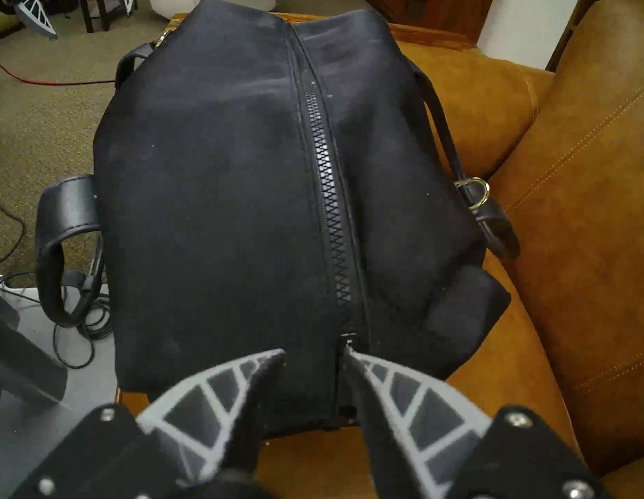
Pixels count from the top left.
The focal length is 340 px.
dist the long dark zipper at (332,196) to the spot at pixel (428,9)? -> 271.7 cm
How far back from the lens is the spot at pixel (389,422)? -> 7.5 cm
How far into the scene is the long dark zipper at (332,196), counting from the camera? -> 15.6 cm
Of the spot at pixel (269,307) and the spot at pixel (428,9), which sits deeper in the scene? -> The spot at pixel (428,9)
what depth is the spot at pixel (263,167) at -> 16.2 cm
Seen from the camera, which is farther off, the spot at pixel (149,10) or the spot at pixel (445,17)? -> The spot at pixel (149,10)
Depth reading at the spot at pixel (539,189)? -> 48.7 cm
